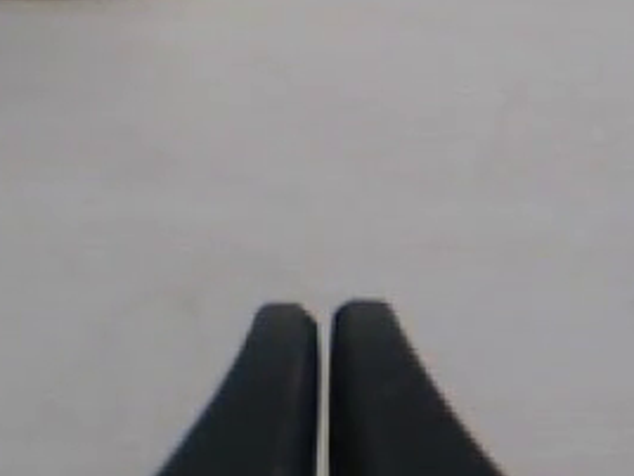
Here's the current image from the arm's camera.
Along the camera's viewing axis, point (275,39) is 45 cm out.
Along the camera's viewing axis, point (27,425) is 32 cm out.
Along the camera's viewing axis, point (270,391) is 10 cm out.
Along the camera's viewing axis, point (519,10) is 48 cm out.
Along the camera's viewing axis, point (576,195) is 40 cm out.
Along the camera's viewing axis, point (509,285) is 37 cm out.
